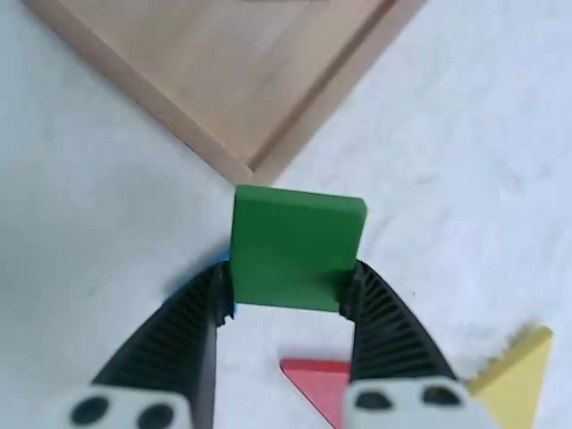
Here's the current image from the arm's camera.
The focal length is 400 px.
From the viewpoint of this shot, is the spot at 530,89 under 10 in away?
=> Yes.
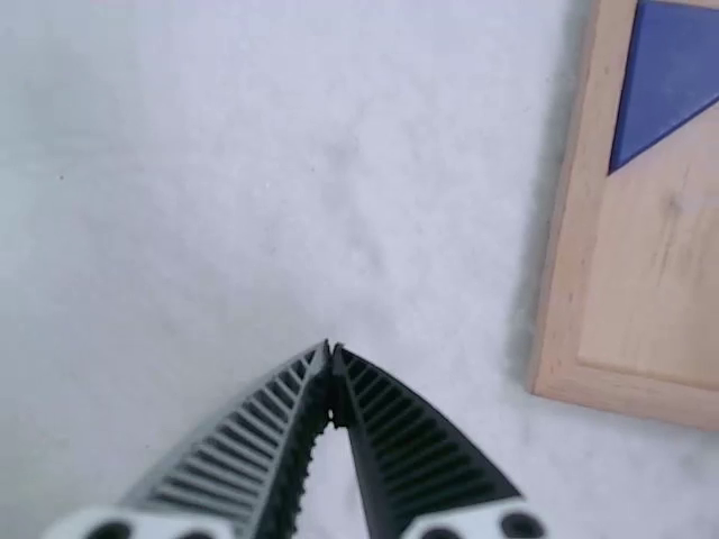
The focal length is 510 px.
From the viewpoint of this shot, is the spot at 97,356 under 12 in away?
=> Yes.
